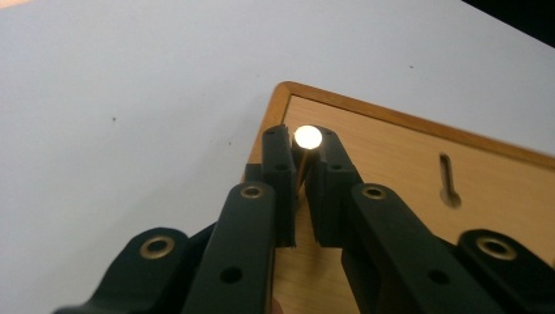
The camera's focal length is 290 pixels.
Operator: Quick one: depth of the point at <67, 251> (centimeters)?
Robot: approximately 11.8 cm
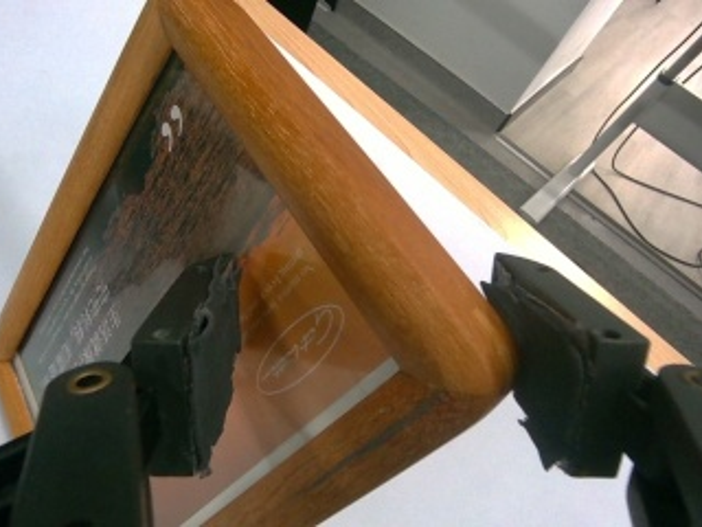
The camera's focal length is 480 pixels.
Operator: Quick one: depth of the wooden rail @ <343, 220> (centimeters)?
Robot: approximately 8.8 cm
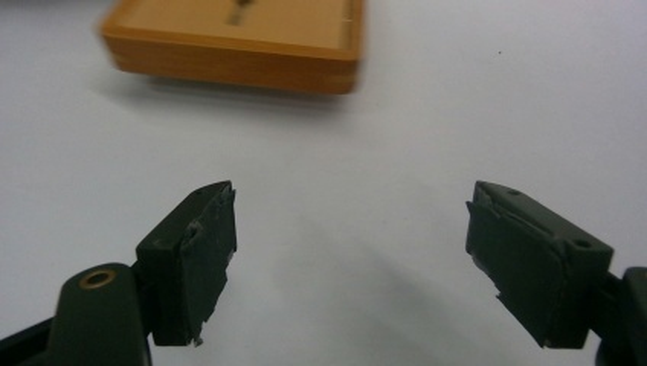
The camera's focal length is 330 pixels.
Operator: Quick one: depth of the point at <597, 199> (centimeters)?
Robot: approximately 15.5 cm
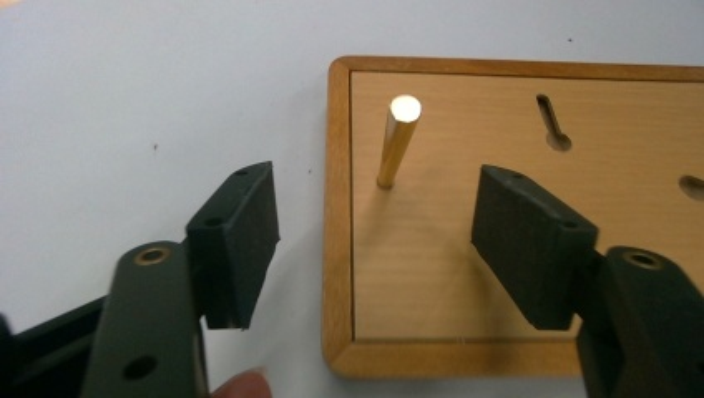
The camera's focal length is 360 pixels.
Operator: Quick one: depth of the thin brass pin @ <399, 141> (centimeters)?
Robot: approximately 9.7 cm
